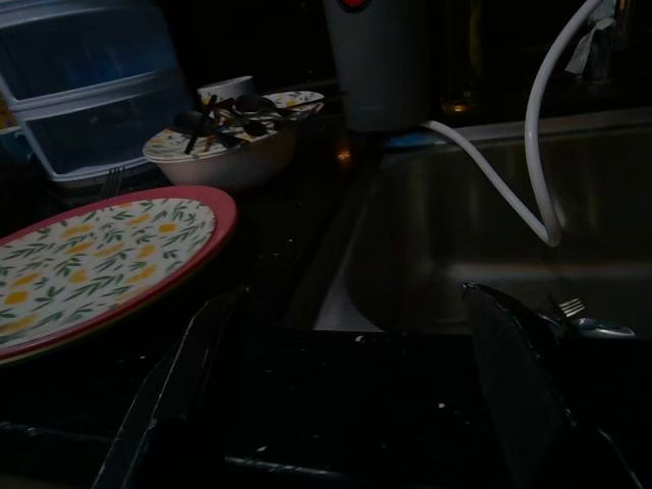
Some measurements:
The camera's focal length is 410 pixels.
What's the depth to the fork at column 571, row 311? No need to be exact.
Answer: about 46 centimeters
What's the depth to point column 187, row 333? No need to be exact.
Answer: about 8 centimeters
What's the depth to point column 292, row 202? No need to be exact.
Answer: about 35 centimeters
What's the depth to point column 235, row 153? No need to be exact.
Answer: about 35 centimeters
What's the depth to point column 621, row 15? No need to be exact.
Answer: about 42 centimeters
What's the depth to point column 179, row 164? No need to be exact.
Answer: about 35 centimeters
